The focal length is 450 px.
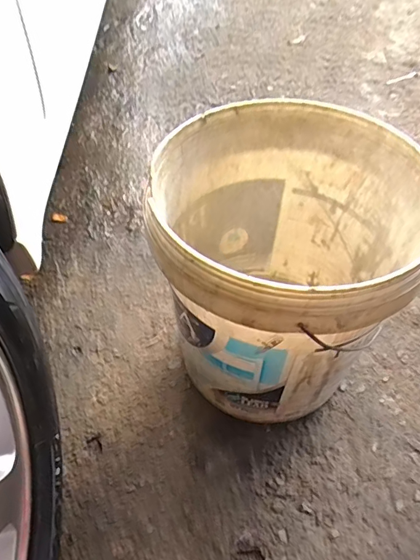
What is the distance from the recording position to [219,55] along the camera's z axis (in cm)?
139.6

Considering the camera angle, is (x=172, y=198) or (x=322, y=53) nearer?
(x=172, y=198)

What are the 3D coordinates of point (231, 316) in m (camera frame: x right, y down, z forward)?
(0.019, 0.034, 0.405)

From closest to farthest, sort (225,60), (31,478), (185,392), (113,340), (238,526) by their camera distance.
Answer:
(31,478) → (238,526) → (185,392) → (113,340) → (225,60)

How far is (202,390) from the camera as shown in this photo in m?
0.64

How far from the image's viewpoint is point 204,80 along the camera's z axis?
1.29m

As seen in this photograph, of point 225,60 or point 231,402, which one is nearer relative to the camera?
point 231,402

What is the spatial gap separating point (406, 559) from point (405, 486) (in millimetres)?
91

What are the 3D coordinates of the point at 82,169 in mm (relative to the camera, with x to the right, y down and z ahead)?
(-278, -238, 1027)

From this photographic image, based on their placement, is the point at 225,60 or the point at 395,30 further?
the point at 395,30

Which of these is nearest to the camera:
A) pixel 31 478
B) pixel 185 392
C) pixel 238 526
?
pixel 31 478

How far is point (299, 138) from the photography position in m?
0.59

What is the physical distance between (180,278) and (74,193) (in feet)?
2.06

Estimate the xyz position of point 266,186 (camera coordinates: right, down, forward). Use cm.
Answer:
(8.0, -12.8, 65.0)

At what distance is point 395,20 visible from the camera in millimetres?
1570

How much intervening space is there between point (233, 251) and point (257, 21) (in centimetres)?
113.8

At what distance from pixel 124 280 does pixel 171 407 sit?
26.5 centimetres

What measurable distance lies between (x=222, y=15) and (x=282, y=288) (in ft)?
4.84

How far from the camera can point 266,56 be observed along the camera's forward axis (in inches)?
54.77

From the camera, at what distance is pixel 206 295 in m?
0.41

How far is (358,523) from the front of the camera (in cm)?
54.0

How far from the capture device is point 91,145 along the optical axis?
1087 mm

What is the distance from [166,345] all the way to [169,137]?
0.33m
